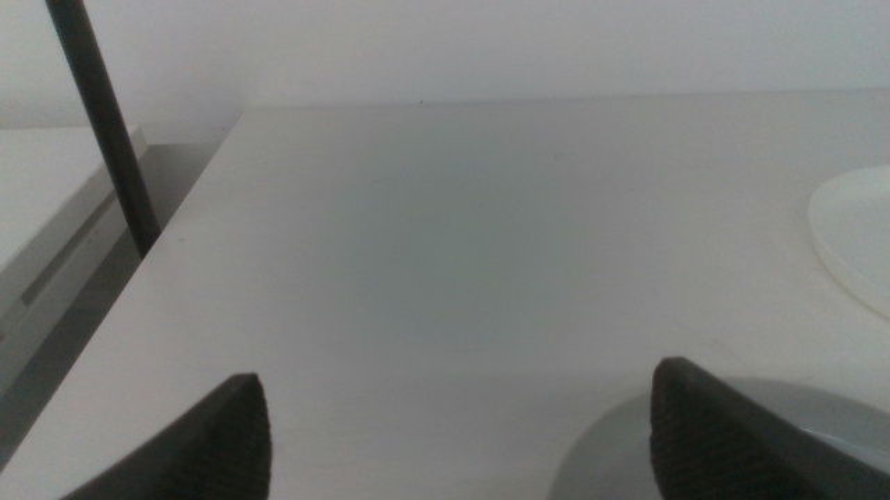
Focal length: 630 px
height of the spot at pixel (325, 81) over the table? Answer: around 2.6cm
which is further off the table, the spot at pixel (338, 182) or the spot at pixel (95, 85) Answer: the spot at pixel (95, 85)
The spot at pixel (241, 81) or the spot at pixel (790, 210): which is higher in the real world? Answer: the spot at pixel (241, 81)
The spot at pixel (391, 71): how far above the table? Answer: around 3.5cm
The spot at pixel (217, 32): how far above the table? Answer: around 7.5cm
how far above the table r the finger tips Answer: around 13.4cm
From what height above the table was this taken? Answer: around 22.4cm
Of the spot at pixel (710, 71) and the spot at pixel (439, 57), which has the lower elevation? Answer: the spot at pixel (710, 71)
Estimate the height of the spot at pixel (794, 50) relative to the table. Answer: around 4.3cm
